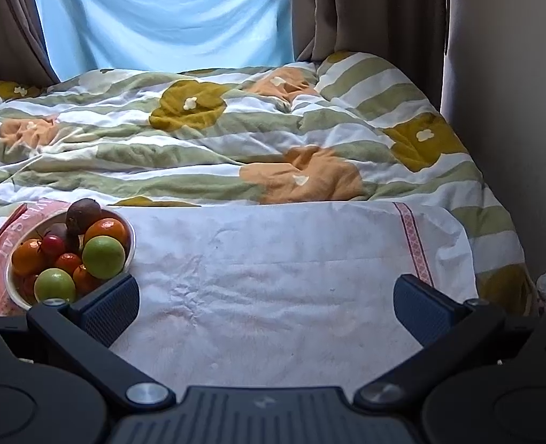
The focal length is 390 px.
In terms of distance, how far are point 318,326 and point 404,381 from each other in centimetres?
38.5

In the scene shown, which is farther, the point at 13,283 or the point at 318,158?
the point at 318,158

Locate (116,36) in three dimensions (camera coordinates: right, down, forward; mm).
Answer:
(-701, -818, 1542)

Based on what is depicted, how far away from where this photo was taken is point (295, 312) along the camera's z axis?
45.3cm

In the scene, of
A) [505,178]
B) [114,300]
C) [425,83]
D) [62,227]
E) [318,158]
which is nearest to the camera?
[114,300]

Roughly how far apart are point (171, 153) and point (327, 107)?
446 millimetres

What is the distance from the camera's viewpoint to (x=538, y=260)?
2.998ft

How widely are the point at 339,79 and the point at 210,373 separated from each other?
110.0 centimetres

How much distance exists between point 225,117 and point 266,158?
0.188 m

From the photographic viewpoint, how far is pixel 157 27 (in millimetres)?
1528

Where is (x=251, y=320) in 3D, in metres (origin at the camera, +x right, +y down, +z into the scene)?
(-0.024, 0.113, 0.448)

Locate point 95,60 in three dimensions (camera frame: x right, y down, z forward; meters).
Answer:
(-0.826, -0.735, 1.612)

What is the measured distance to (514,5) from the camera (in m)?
0.857

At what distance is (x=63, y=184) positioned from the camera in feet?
3.237

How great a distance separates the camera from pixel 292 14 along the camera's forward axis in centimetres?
134.5

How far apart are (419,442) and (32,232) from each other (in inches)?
23.79

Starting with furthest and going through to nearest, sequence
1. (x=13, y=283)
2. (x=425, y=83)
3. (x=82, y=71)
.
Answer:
(x=82, y=71) → (x=425, y=83) → (x=13, y=283)

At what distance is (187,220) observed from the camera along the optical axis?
1.904 ft

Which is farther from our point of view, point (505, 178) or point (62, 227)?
point (505, 178)

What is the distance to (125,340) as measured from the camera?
1.400ft

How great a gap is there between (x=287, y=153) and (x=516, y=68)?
718 millimetres

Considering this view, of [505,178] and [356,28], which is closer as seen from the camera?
[505,178]

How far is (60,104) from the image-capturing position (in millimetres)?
1330
